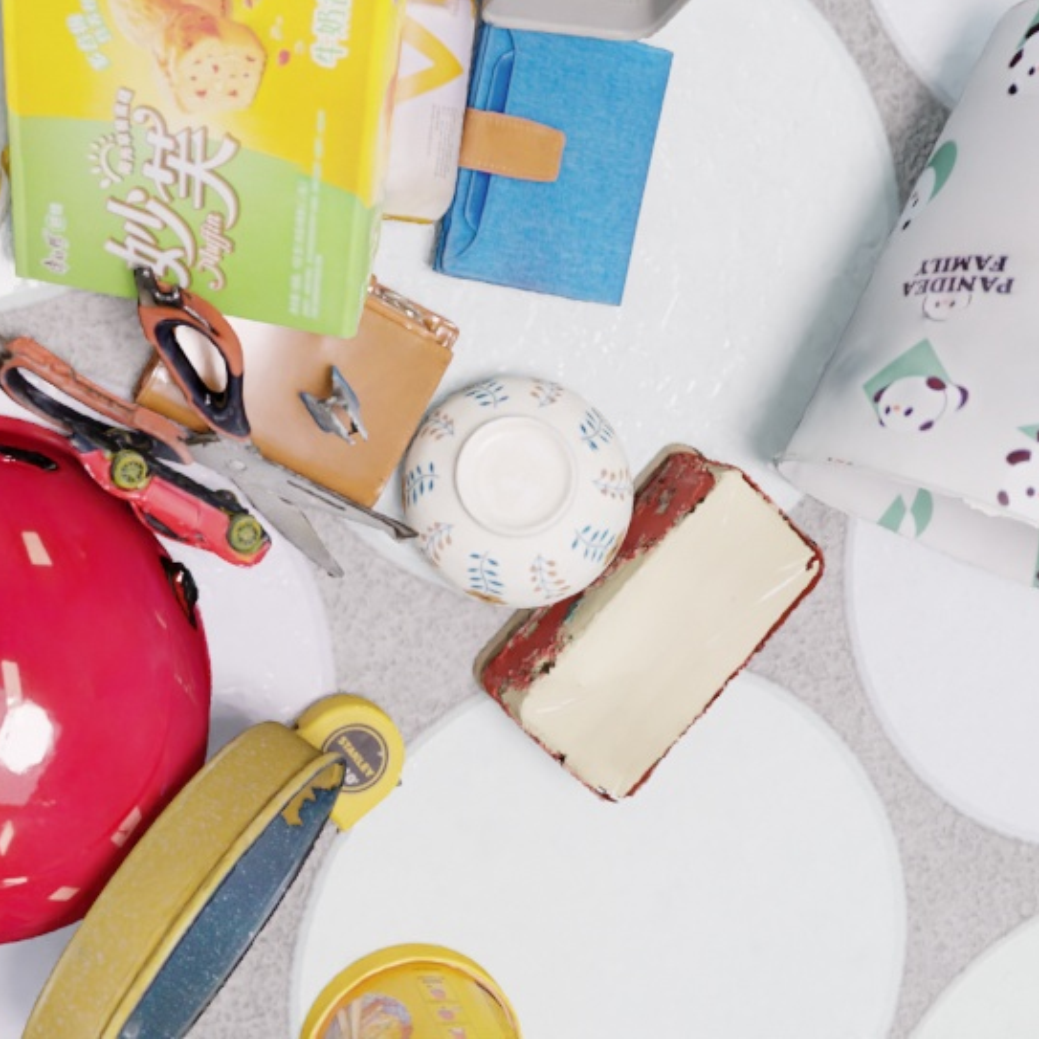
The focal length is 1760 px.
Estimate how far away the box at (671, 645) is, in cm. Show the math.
Edges: (761, 491), (537, 744)
Real size ≈ 16.9 cm
Size in the image = √((761 - 537)² + (744 - 491)²) = 338 px
Distance = focal length × real size / size in the image = 1760 × 16.9 / 338 = 88.0 cm
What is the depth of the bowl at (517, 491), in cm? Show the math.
Edges: (517, 374), (517, 609)
Real size ≈ 11.2 cm
Size in the image = 609 - 374 = 235 px
Distance = focal length × real size / size in the image = 1760 × 11.2 / 235 = 83.9 cm
